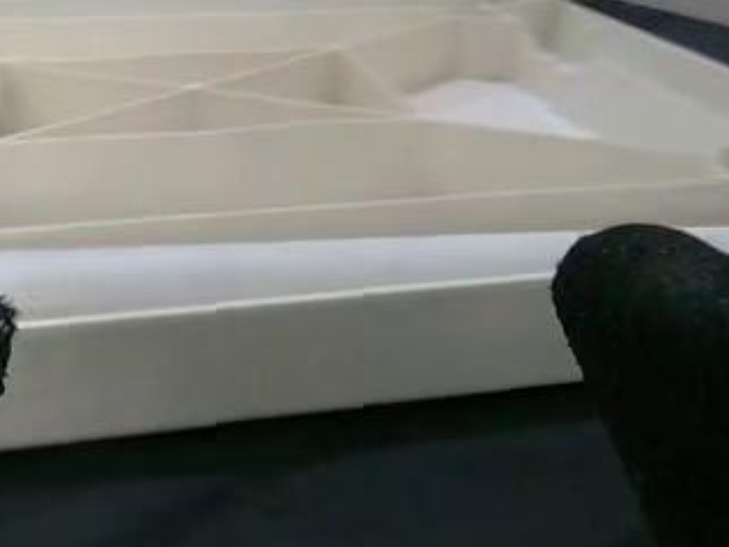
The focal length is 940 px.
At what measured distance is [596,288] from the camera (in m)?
0.098

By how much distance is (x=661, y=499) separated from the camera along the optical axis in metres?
0.090

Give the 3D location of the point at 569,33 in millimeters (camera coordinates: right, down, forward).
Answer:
(106, -127, 499)

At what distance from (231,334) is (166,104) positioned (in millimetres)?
147

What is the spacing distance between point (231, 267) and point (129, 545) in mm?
67

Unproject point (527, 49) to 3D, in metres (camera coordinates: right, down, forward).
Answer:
(0.083, -0.118, 0.492)

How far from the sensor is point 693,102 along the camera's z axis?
0.413m

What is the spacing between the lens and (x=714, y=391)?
81mm

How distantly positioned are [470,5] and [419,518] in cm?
37.1

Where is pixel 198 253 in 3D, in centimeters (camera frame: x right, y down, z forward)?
(-4.0, -0.5, 22.2)

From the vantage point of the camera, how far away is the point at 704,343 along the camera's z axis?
3.22 inches

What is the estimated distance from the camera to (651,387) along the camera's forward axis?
89 millimetres

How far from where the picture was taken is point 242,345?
0.212 m

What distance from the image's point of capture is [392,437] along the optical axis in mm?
230

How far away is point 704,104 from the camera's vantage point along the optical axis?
40.7 centimetres

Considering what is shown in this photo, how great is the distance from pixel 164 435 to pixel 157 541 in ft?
0.106
